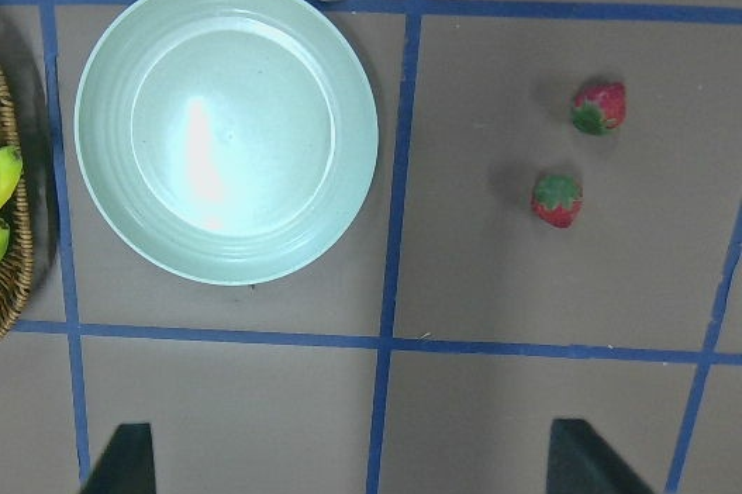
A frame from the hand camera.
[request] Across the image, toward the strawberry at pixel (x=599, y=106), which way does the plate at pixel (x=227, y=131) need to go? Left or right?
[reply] right
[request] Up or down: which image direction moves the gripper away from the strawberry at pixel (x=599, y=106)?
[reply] down
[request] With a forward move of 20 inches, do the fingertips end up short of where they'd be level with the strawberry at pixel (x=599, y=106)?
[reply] Nope.
